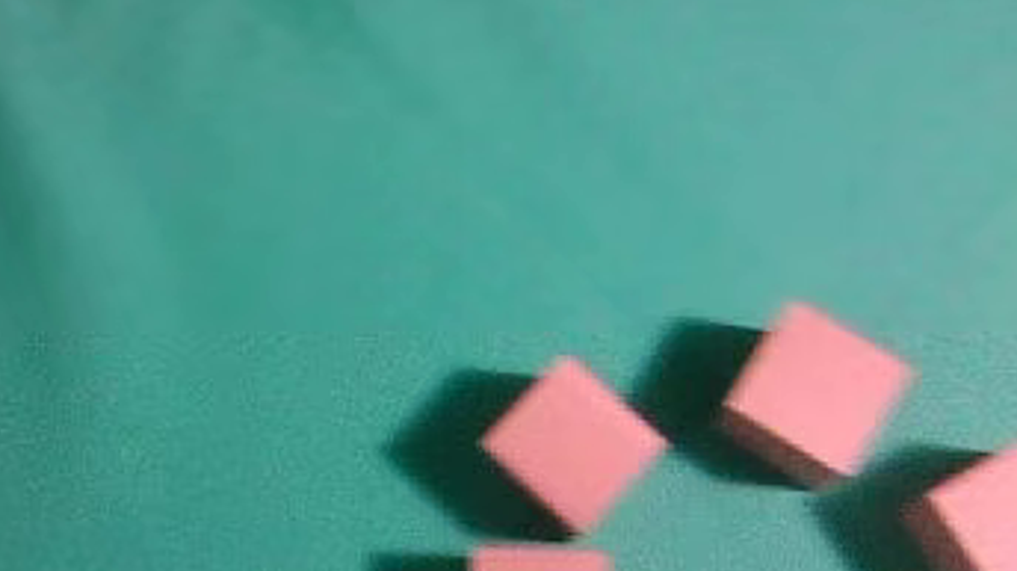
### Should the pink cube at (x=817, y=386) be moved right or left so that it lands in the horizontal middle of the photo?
left

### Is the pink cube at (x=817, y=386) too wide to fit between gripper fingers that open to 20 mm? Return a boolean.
true

